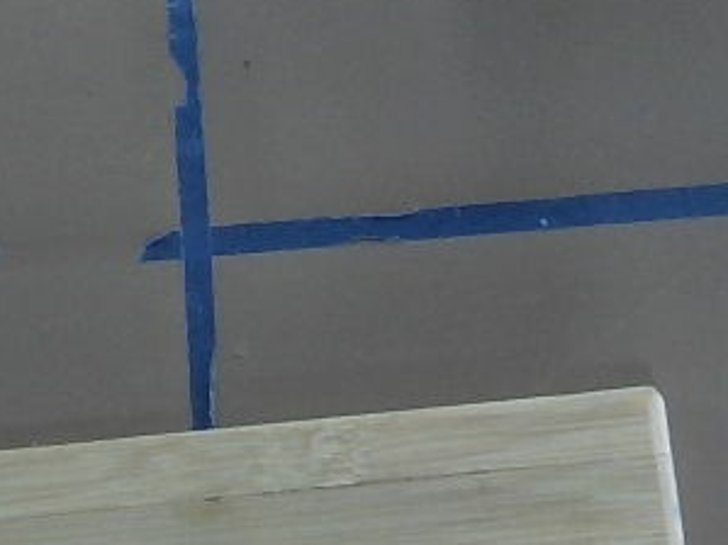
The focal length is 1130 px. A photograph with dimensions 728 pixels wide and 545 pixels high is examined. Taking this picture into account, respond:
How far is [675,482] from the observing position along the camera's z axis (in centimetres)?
33.8

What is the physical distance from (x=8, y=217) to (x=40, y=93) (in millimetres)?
43

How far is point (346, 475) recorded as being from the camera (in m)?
0.349

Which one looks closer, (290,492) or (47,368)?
(290,492)

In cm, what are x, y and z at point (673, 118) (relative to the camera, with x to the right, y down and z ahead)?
(9.7, -4.8, 34.5)

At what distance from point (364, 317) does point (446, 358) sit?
0.030 meters

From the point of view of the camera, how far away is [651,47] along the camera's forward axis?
34.6 centimetres

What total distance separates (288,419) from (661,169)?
14.3 centimetres

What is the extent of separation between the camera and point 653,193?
0.346 m

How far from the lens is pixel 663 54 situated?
345mm

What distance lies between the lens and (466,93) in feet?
1.170

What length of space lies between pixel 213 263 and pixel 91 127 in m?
0.063

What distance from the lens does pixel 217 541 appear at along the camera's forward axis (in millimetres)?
356

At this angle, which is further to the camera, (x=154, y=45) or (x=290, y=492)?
(x=154, y=45)

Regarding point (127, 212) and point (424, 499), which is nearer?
point (424, 499)

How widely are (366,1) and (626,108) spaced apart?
0.091 m

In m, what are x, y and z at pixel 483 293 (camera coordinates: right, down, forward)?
(0.038, 0.006, 0.357)

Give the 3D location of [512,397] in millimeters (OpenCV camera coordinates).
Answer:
(47, 39, 355)

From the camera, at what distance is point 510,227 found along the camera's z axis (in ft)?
1.164

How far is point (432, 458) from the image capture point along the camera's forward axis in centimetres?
34.5

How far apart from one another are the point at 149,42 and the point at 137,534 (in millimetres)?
158
